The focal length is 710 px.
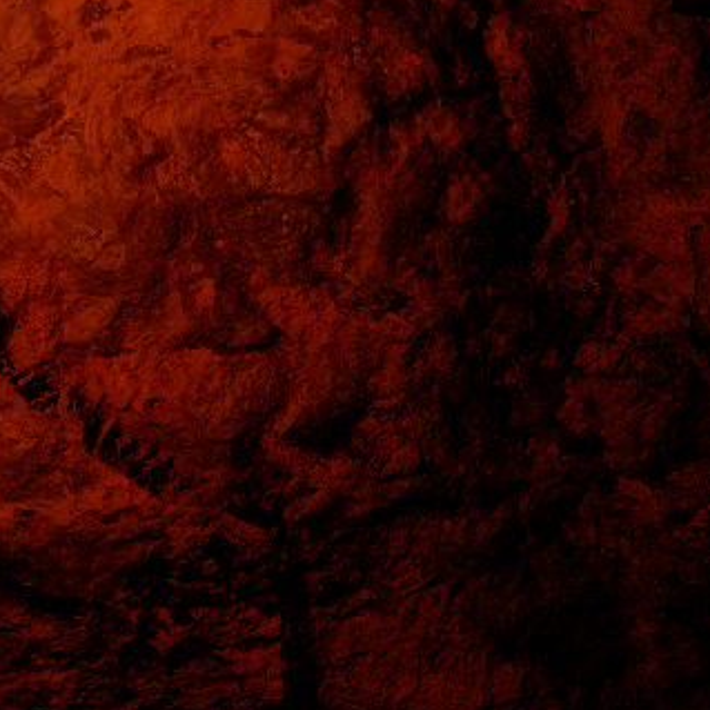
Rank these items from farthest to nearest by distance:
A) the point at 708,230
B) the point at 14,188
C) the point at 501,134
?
the point at 501,134
the point at 14,188
the point at 708,230

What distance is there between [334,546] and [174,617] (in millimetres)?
380

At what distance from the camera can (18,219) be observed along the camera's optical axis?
59.5 inches

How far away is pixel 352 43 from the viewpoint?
5.60 ft

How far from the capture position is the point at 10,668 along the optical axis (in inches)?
61.8

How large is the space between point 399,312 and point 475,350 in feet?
0.72

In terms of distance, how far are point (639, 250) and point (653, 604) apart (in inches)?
36.0

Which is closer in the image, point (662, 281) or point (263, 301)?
point (263, 301)

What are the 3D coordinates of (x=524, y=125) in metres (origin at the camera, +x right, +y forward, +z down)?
(0.44, 1.82, -0.59)

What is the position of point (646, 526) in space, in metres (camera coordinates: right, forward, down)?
(0.75, 1.78, 0.44)

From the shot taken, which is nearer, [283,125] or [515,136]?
[283,125]

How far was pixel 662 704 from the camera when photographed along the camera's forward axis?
180cm

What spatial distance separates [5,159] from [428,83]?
3.17 ft

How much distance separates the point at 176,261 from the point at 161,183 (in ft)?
0.58

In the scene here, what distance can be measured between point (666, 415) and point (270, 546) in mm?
1049

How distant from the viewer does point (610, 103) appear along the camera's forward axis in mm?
1881

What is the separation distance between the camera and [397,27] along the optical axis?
173 centimetres

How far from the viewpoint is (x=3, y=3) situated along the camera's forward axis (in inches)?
64.3

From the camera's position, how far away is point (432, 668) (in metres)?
1.67

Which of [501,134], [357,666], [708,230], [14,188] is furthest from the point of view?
[501,134]

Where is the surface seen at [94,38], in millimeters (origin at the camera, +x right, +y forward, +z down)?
(-571, 1615, -696)

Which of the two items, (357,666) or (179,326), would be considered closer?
(179,326)

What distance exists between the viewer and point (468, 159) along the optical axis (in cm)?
176
